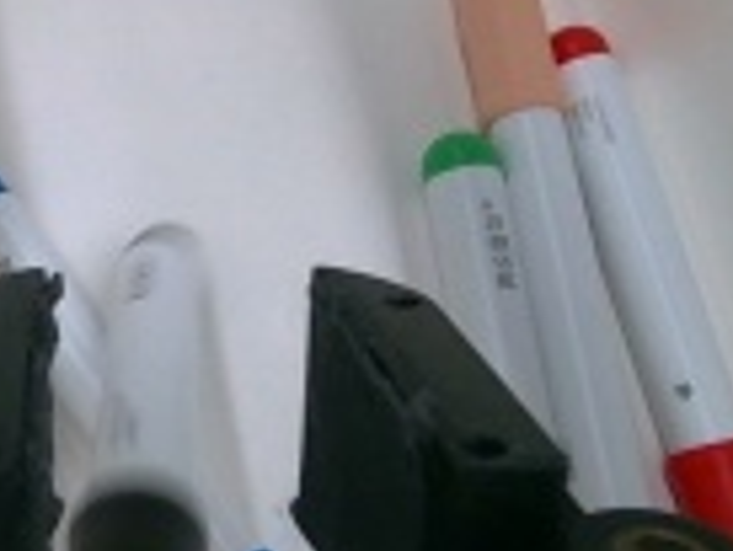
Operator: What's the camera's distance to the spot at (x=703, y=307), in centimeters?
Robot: approximately 23.8 centimeters
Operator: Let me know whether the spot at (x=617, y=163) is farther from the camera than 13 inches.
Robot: no
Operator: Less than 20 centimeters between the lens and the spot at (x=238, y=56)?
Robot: no
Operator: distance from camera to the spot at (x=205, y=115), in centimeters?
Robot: approximately 24.1 centimeters
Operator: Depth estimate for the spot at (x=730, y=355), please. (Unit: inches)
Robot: approximately 9.6 inches
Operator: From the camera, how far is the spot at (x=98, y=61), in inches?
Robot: approximately 9.4 inches
